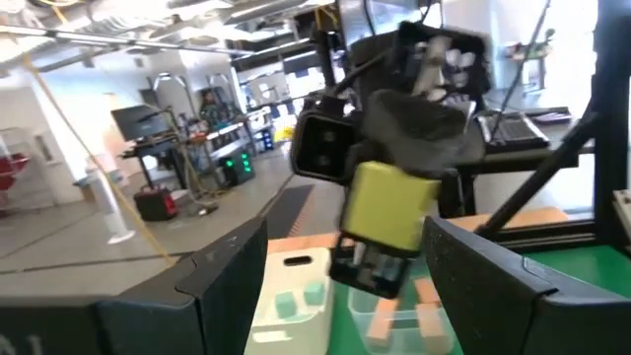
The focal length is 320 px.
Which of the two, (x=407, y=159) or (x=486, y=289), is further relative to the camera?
(x=407, y=159)

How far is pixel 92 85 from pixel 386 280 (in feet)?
20.430

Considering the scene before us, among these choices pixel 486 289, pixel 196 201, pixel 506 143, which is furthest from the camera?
pixel 196 201

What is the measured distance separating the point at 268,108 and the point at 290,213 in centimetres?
225.8

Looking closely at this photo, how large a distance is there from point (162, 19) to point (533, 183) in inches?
223.93

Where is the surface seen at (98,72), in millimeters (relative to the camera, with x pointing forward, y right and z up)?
(5031, -3504, 1719)

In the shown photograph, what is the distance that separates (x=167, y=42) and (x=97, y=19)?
3.112 feet

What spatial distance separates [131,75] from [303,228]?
420.3 cm

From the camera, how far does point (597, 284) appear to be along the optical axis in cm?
47.2

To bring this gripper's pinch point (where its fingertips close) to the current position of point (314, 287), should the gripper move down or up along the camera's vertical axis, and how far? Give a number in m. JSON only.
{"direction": "down", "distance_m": 0.173}

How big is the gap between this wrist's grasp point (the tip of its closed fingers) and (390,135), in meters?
0.099

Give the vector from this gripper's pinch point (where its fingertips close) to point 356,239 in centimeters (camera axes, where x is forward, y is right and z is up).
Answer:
(10.8, 1.6, -2.1)

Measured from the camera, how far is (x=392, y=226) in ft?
0.682

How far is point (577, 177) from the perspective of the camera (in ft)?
2.608

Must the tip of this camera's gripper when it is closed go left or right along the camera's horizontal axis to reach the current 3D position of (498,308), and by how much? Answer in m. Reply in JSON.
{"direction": "right", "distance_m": 0.030}

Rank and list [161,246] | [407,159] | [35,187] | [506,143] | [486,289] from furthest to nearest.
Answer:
[35,187] > [161,246] > [506,143] > [407,159] > [486,289]

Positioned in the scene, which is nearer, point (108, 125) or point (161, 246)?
point (161, 246)

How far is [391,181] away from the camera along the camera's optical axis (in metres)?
0.203

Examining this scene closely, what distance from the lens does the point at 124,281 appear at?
2.720m

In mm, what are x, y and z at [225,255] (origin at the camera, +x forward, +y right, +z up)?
(78, -23, -18)

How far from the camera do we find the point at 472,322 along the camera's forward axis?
0.261ft

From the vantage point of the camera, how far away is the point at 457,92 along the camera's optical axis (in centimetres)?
21.0

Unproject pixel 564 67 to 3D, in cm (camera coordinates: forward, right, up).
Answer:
(397.5, 310.1, 142.1)

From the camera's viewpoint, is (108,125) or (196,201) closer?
(196,201)

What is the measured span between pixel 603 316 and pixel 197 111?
539.3 cm

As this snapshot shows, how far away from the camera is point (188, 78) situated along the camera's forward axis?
16.995 feet

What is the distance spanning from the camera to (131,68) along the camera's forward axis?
201.83 inches
